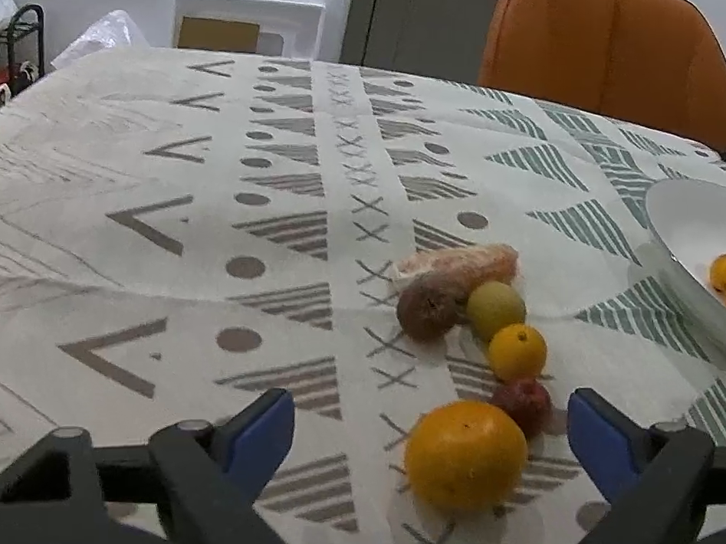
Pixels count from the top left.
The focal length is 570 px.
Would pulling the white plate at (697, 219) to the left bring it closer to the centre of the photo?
yes
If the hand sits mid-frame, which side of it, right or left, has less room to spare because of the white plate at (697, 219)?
right
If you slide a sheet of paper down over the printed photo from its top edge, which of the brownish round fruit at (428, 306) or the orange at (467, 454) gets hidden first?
the brownish round fruit
